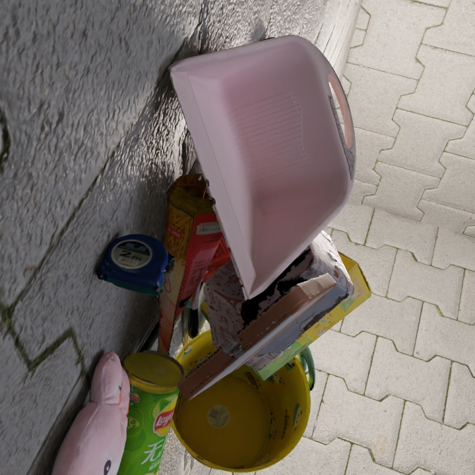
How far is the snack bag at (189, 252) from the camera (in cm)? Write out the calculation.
Edges: (184, 174), (169, 352)
True span ≈ 20.5 cm
Span in the image = sqrt((184 - 169)^2 + (352 - 174)^2) = 179 px
Focal length ≈ 610 px
Distance from the camera = focal length * true span / span in the image = 610 * 20.5 / 179 = 69.9 cm
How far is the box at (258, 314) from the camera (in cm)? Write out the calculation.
Edges: (326, 233), (184, 398)
True span ≈ 25.7 cm
Span in the image = sqrt((326 - 184)^2 + (398 - 233)^2) = 218 px
Distance from the camera = focal length * true span / span in the image = 610 * 25.7 / 218 = 71.9 cm
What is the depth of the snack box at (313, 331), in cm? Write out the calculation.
Edges: (351, 258), (263, 380)
True span ≈ 22.5 cm
Span in the image = sqrt((351 - 263)^2 + (380 - 258)^2) = 150 px
Distance from the camera = focal length * true span / span in the image = 610 * 22.5 / 150 = 91.5 cm
